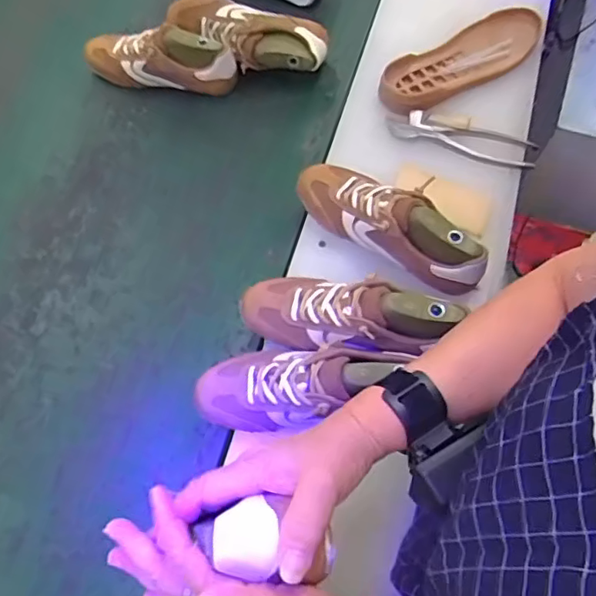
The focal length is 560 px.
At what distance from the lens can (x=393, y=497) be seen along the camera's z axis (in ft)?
2.056

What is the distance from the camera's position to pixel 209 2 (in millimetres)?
817

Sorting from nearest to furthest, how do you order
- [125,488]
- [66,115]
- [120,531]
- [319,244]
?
[120,531], [125,488], [319,244], [66,115]

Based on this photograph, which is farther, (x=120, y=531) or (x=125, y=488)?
(x=125, y=488)

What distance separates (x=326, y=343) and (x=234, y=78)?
0.477 m

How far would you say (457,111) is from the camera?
2.448ft

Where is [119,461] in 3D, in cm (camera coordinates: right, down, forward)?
(-20.5, 18.8, 63.9)

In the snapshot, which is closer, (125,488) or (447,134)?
(125,488)

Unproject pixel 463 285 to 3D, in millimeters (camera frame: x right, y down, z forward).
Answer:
(183, -14, 622)

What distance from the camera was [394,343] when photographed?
0.572m

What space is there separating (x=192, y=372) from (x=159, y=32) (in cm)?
49.6

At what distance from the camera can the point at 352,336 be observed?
57.0 cm

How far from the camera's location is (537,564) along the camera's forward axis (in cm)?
24.9

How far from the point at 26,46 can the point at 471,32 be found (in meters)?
0.778

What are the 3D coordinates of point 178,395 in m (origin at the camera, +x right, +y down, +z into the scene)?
(-0.143, 0.116, 0.666)

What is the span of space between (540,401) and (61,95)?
89.4 cm

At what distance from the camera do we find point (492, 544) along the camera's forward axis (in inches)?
10.95

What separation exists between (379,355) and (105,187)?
1.577 ft

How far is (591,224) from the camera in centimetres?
96.8

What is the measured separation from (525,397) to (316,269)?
432 millimetres

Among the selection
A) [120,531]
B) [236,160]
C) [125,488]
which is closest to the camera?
[120,531]

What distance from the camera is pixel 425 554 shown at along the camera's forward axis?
42.1cm

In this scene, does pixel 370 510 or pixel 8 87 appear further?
pixel 8 87
